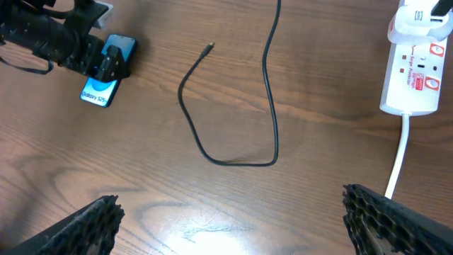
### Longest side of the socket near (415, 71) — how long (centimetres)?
10.4 cm.

